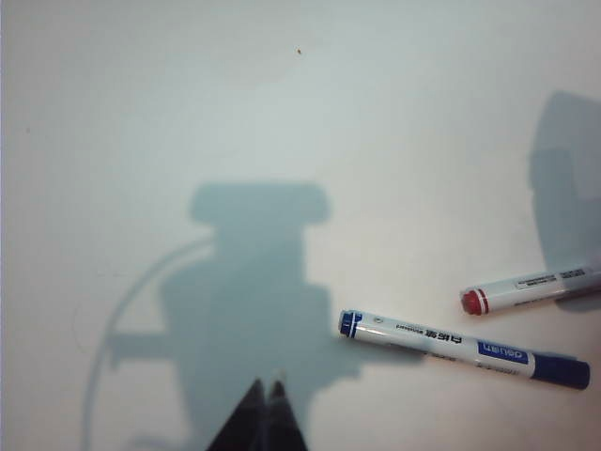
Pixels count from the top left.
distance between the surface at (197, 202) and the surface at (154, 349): 10cm
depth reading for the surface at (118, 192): 29cm
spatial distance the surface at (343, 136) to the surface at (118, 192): 15cm
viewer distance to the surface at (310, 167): 28cm
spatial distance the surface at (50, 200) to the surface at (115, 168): 5cm
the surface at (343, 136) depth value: 28cm
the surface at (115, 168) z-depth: 29cm
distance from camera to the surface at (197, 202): 28cm
